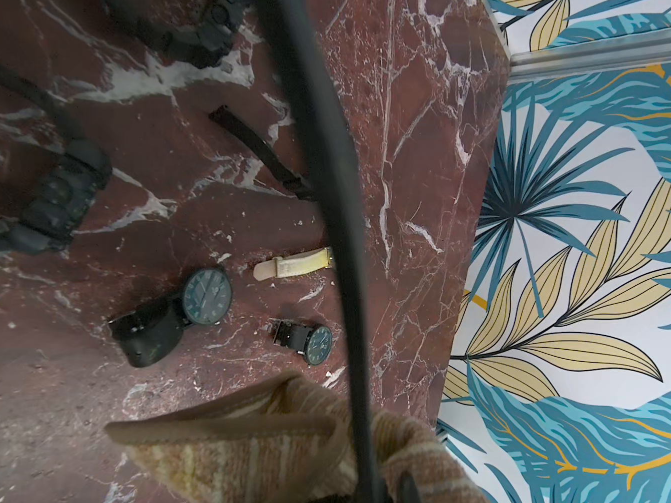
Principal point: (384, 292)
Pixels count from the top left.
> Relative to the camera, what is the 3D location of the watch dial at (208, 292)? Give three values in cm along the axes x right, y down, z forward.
(-12.9, -0.2, 24.4)
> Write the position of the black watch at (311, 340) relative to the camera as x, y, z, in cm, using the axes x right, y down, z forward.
(-7.3, 4.3, 33.6)
